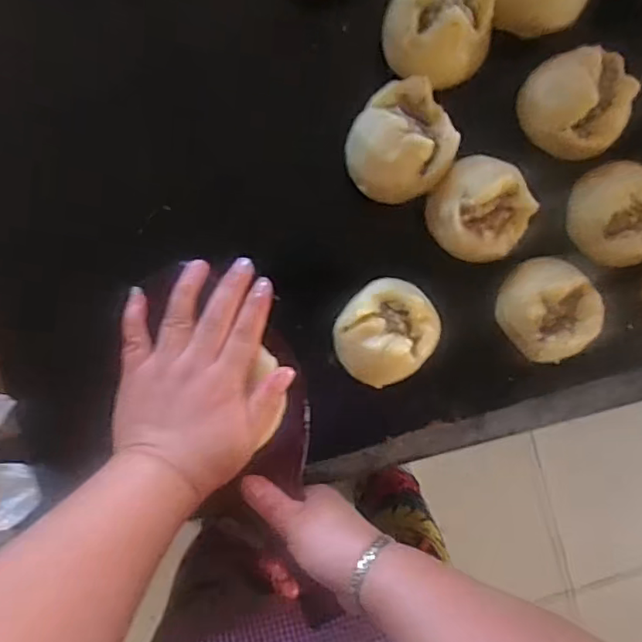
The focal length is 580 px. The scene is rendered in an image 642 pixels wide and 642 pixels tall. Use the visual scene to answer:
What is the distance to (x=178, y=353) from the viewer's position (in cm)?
40.7

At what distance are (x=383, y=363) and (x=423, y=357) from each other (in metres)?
0.03

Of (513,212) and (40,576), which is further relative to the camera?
(513,212)

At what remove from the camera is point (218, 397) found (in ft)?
1.31

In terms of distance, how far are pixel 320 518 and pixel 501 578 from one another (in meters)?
1.03

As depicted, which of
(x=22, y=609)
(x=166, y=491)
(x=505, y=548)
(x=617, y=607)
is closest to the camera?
(x=22, y=609)

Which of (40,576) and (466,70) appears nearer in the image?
(40,576)

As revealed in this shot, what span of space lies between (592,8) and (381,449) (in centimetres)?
43.0

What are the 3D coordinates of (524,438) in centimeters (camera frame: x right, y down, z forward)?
(43.9, 25.5, 123.8)

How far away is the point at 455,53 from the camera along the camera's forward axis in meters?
0.40

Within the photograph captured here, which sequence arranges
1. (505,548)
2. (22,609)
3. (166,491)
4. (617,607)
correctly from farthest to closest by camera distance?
(617,607) > (505,548) > (166,491) > (22,609)

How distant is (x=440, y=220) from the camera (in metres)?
0.42

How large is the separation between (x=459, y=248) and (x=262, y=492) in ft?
0.76

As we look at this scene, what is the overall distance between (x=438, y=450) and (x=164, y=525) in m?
0.24

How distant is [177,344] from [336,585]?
20.6cm

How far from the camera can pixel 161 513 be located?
36.2 cm

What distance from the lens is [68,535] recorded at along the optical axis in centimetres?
31.8

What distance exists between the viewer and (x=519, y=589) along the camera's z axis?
1.27 metres

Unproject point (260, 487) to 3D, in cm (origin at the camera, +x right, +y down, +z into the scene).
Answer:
(-4.5, 12.5, 43.2)

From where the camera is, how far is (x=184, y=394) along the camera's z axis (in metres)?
0.40

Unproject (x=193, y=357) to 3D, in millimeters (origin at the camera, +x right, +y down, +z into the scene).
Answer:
(-89, 26, 403)

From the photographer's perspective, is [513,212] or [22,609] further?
[513,212]

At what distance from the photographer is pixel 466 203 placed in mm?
404
